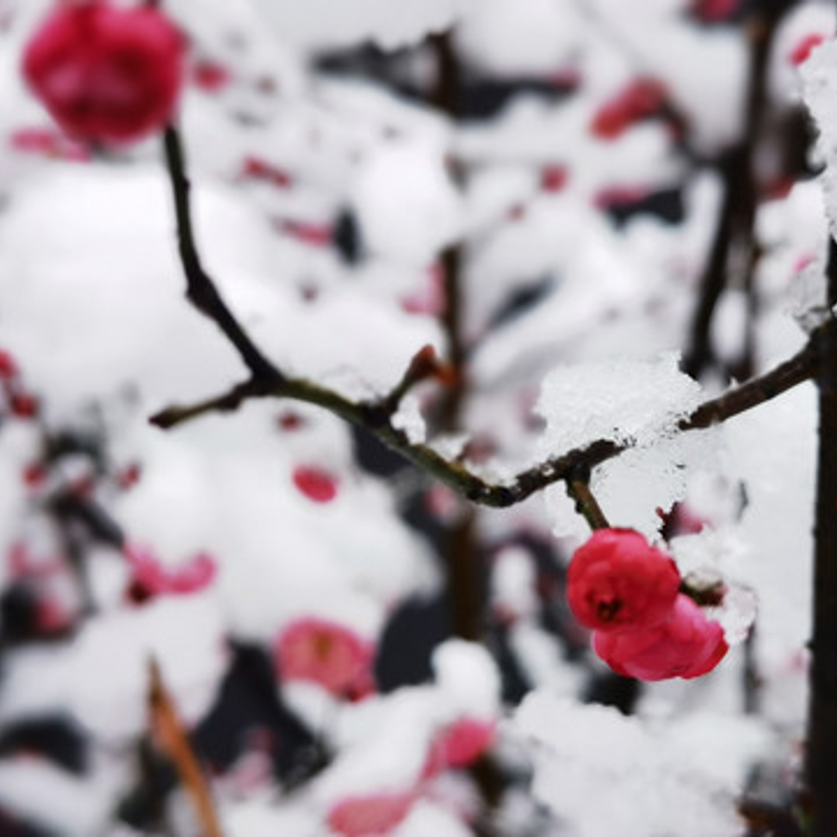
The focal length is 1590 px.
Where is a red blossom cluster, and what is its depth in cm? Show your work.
Location: (640, 610)
Edge pixels: (582, 547), (700, 675)
Apparent size = sqrt((700 - 582)^2 + (675 - 547)^2) = 174 px
Actual size: about 2.3 cm
Distance = focal length * actual size / apparent size = 1590 * 2.3 / 174 = 21.0 cm
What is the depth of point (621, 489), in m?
0.230
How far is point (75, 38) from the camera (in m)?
0.200
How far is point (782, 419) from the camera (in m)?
0.283
